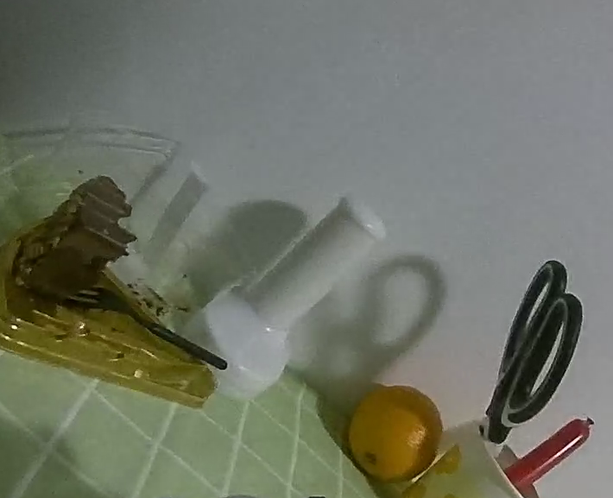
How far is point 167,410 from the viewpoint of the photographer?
0.287m

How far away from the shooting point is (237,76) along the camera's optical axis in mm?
383

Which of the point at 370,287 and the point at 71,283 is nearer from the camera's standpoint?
the point at 71,283

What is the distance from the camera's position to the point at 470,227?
40.3 centimetres

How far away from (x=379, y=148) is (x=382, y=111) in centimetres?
2.3

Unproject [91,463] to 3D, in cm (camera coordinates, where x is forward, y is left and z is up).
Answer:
(22.2, 8.0, -7.9)

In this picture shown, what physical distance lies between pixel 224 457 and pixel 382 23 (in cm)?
26.3

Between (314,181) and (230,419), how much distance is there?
156 millimetres

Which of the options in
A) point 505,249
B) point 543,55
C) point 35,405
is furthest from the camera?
point 505,249

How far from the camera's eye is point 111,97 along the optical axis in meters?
0.387

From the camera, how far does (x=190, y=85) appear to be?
0.384m

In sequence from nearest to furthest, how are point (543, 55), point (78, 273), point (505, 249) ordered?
point (78, 273), point (543, 55), point (505, 249)

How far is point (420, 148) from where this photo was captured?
39.1cm

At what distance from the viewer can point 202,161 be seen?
0.397 meters

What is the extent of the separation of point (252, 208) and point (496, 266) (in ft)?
0.528

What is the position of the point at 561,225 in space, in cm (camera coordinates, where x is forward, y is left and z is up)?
(40.0, -16.7, 2.0)

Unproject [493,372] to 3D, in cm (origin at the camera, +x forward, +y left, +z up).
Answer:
(42.9, -13.1, -8.2)

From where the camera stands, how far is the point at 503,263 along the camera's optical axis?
0.408 m

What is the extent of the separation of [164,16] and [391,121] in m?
0.152

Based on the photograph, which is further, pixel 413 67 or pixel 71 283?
pixel 413 67

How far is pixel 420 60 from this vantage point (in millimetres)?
377

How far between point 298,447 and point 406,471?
7.7cm

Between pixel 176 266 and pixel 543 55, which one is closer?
pixel 543 55
